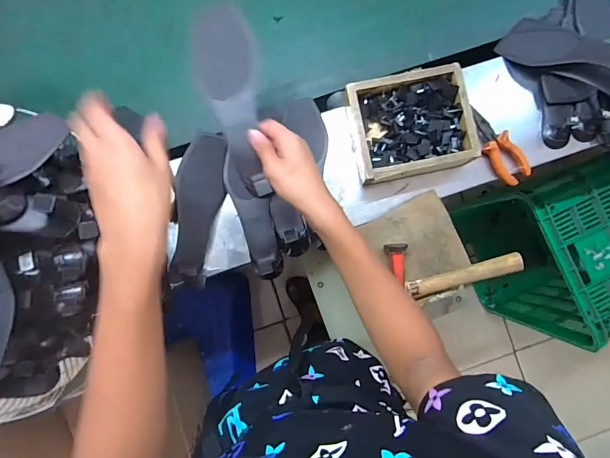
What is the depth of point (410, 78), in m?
0.56
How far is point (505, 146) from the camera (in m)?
0.60
